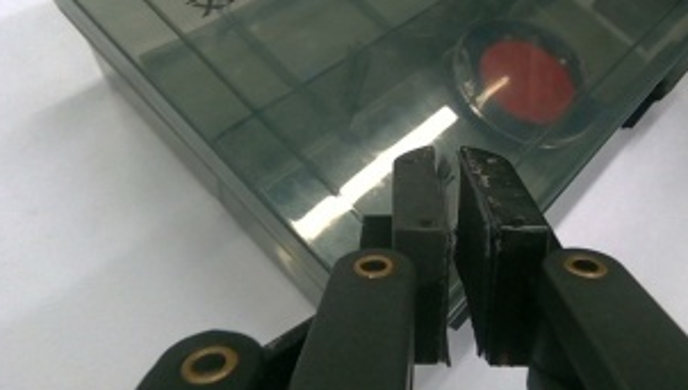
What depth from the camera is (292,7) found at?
0.633ft

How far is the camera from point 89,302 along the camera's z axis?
139mm

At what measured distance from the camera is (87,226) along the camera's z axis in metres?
0.147

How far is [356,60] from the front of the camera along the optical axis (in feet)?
0.464

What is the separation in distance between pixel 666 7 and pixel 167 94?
0.201 m

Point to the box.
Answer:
(290, 58)

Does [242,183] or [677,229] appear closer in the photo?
[242,183]

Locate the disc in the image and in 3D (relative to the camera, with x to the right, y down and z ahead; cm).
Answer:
(527, 83), at (7.2, -4.4, 18.5)

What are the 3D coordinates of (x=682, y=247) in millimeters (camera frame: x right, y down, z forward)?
(128, 20, 174)

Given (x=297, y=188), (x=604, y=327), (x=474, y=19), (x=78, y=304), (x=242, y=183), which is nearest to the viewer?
(x=604, y=327)

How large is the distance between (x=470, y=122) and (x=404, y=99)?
0.026 meters

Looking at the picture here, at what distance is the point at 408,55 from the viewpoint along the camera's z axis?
0.548ft

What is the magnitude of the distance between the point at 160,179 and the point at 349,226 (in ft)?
0.195

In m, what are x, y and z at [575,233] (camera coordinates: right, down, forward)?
(0.083, 0.014, 0.170)

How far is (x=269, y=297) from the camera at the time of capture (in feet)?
0.476

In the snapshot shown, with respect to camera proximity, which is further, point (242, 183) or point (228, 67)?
point (228, 67)

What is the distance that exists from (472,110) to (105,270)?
5.10 inches

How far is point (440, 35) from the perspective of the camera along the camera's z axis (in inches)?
6.83

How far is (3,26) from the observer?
0.172 metres
